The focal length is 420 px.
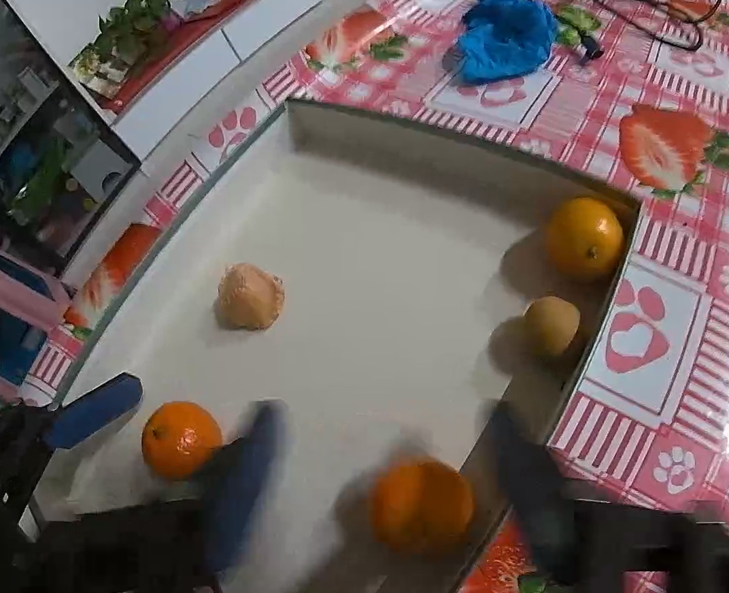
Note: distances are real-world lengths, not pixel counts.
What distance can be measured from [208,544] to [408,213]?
0.572 ft

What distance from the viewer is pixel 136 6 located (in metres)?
1.093

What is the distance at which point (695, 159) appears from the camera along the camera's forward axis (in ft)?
0.570

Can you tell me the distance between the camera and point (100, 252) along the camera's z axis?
3.967 ft

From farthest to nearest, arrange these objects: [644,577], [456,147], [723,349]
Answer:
[456,147], [723,349], [644,577]

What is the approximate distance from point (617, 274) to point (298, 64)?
0.247m

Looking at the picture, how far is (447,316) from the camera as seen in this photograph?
0.577ft

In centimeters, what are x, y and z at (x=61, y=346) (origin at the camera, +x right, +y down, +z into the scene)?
(-19.1, 3.0, 21.3)

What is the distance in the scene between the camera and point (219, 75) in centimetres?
137.4

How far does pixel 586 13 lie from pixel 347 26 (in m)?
0.206

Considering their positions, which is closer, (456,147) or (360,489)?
(360,489)

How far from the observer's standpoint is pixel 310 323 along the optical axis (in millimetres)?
194

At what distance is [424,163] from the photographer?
0.207 meters

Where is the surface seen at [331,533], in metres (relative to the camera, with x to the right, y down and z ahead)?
(-0.014, 0.093, 0.147)

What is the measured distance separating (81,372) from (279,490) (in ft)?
0.429

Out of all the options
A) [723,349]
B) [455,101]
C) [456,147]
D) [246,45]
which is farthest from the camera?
[246,45]

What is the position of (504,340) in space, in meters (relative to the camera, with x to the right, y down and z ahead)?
(0.057, 0.018, 0.164)

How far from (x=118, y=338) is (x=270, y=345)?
95mm

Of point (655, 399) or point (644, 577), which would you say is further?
point (655, 399)

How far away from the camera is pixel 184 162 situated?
0.772ft

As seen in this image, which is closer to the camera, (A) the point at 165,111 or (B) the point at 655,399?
(B) the point at 655,399

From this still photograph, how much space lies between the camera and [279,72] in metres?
0.258

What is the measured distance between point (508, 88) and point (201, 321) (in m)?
0.235
